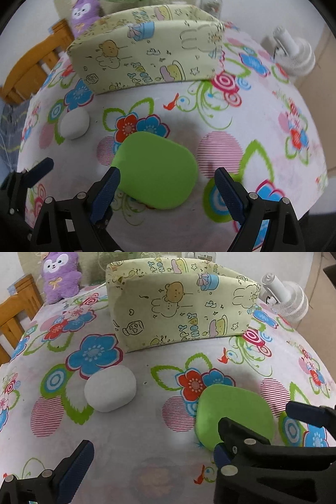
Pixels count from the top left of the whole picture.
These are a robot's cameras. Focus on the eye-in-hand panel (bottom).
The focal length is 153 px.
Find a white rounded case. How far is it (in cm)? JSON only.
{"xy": [110, 388], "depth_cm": 14.7}
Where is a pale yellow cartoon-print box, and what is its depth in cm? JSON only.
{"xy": [175, 306], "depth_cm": 14.2}
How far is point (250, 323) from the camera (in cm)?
23.3
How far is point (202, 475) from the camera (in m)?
0.118
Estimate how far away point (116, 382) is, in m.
0.150
